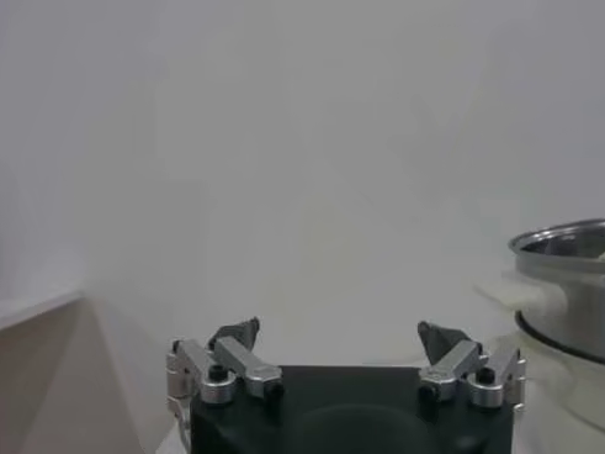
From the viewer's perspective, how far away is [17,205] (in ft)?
2.329

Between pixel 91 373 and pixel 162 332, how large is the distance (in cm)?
15.0

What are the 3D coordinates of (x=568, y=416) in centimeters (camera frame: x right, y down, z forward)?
(21.8, 15.5, 31.7)

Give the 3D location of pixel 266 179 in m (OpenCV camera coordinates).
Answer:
(-0.058, -0.077, 0.673)

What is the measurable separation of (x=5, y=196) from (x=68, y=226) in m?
0.118

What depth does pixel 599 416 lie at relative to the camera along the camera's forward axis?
0.287 metres

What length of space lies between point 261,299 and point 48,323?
378mm

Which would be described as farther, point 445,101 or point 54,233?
point 54,233

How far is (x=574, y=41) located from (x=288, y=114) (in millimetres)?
481

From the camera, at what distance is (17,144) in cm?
70.2

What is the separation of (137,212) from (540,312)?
2.002 ft

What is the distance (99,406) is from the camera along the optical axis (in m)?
0.731

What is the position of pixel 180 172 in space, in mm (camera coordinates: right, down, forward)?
(-200, -90, 683)

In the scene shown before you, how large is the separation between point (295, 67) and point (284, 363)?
19.33 inches

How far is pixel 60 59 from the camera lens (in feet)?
2.251

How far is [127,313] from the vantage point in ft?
2.328

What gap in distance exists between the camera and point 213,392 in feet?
0.482

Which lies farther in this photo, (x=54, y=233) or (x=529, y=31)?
(x=54, y=233)

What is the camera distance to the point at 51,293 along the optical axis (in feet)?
2.296

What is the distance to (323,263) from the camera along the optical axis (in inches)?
26.62

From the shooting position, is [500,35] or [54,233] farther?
[54,233]
